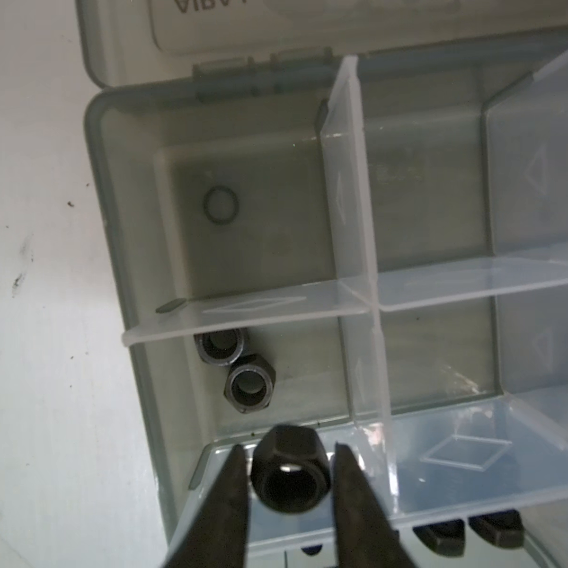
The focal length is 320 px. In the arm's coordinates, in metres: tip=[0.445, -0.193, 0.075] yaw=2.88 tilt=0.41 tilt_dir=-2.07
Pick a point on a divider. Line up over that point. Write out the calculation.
Divider: at (527, 467)
Going straight down, the gripper lands at: (292, 462)
Error right in the image ~ 0.085 m
Error up in the image ~ -0.012 m
Image right, in the arm's axes = (cos(yaw), sin(yaw)) = (cos(2.88), sin(2.88)) = (-0.966, 0.259)
Image up, in the arm's axes = (-sin(yaw), cos(yaw)) = (-0.259, -0.966)
Move = error right * image right + error up * image up = 0.085 * (-0.966, 0.259) + (-0.012) * (-0.259, -0.966) = (-0.079, 0.034) m
Goal = tip + move = (0.445, -0.193) + (-0.079, 0.034) = (0.366, -0.159) m
Length of the move = sqrt((-0.079)**2 + 0.034**2) = 0.086 m
Already lined up (within 0.02 m)? 0.086 >= 0.02, so no
